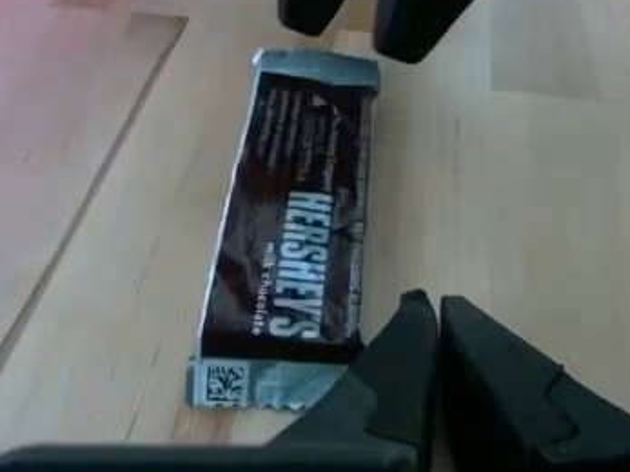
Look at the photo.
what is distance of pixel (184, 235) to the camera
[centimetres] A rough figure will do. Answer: It's about 13 centimetres away.
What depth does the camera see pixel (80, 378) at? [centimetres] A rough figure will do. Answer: That's 11 centimetres.
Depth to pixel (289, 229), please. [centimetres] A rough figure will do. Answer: Depth: 12 centimetres.
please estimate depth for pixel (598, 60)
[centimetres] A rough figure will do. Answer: That's 15 centimetres.
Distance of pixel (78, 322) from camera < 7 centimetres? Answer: no
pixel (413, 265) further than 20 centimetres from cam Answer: no
